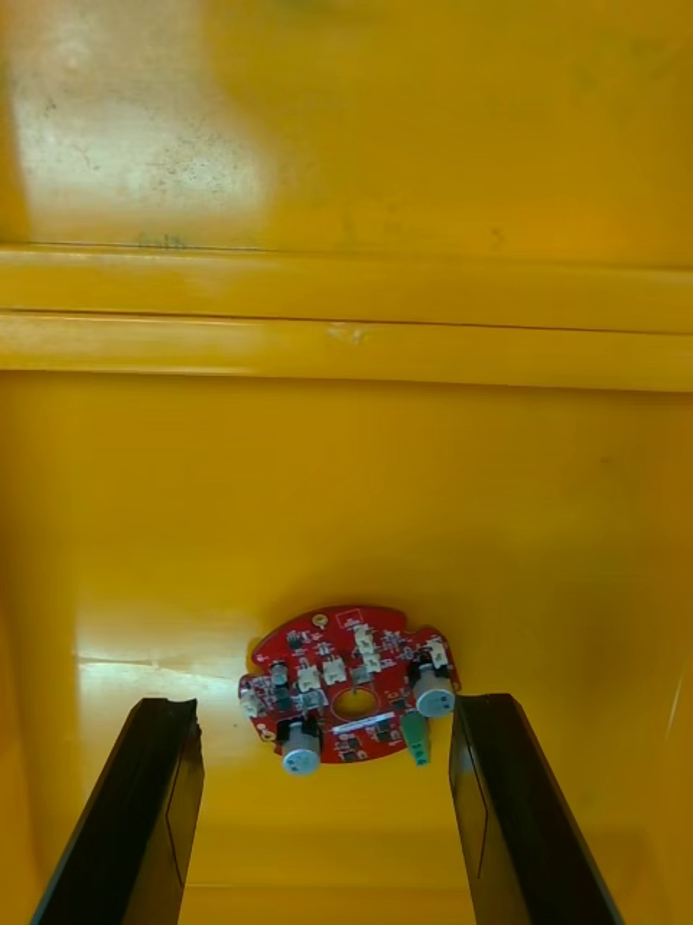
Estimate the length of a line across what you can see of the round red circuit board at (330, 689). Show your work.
Physical size ≈ 9.4 cm
Edges: (238, 698), (458, 678)
Apparent size = √((458 - 238)² + (698 - 678)²) = 221 px
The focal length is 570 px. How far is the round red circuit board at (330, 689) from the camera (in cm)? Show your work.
Depth = focal length × physical size / apparent size = 570 × 9.4 / 221 = 24.2 cm
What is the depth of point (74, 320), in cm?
14.4
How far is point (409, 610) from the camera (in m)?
0.24
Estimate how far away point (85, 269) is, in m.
0.14
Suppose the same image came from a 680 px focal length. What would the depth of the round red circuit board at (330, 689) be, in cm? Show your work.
Depth = focal length × physical size / apparent size = 680 × 9.4 / 221 = 28.9 cm
